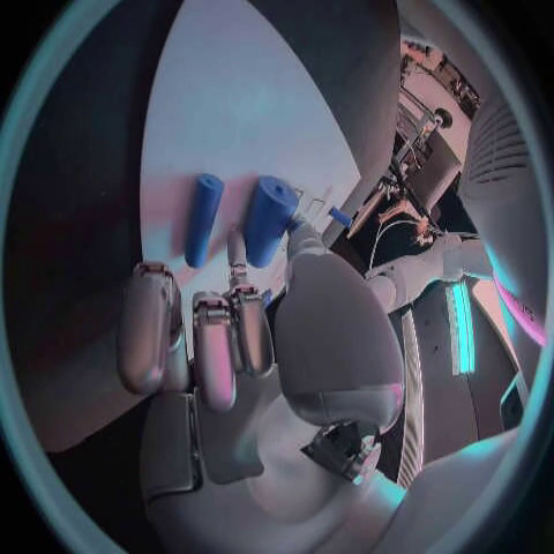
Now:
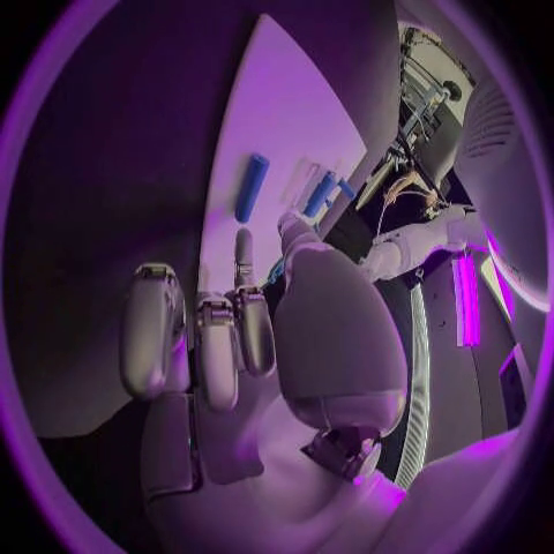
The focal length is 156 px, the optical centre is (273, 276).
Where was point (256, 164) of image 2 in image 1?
[204, 188]
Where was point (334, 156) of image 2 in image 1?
[323, 182]
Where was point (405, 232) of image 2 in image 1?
[399, 265]
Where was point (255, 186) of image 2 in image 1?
[203, 220]
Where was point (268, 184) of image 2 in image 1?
[233, 214]
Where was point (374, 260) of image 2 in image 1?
hidden
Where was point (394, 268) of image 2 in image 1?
[387, 304]
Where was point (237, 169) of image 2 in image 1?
[180, 196]
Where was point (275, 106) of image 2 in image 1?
[232, 106]
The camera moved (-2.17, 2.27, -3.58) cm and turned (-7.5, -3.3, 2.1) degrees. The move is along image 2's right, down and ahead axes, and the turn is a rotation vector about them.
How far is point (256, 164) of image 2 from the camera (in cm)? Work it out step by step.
Match in image 1: (204, 188)
Lens distortion: too large to triangulate
Depth ≈ 10.4 cm
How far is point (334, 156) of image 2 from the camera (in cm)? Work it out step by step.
Match in image 1: (323, 182)
Lens distortion: too large to triangulate
Depth ≈ 20.5 cm
